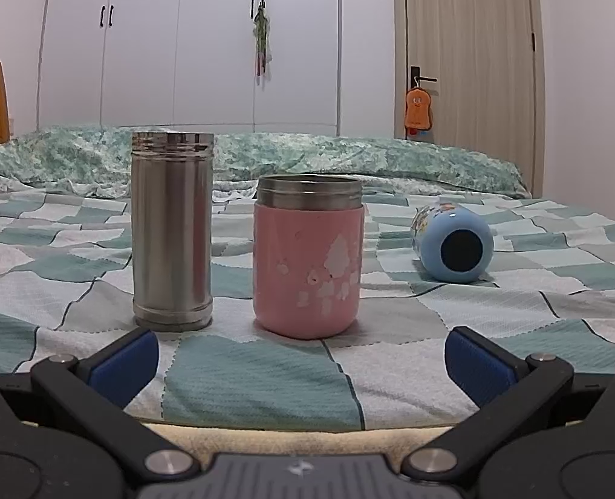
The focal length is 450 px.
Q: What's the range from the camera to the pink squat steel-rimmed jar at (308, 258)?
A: 31 centimetres.
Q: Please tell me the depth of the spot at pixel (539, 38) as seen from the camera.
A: 223 centimetres.
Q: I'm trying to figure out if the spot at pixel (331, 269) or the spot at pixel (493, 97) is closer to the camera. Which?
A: The spot at pixel (331, 269).
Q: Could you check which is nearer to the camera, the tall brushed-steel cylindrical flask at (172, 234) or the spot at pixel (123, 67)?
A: The tall brushed-steel cylindrical flask at (172, 234).
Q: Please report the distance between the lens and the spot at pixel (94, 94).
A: 222 centimetres.
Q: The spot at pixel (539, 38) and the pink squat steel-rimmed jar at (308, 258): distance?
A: 268 centimetres.
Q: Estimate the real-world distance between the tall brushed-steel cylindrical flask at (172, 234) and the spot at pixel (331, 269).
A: 11 centimetres.
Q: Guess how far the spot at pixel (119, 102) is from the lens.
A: 223 centimetres.
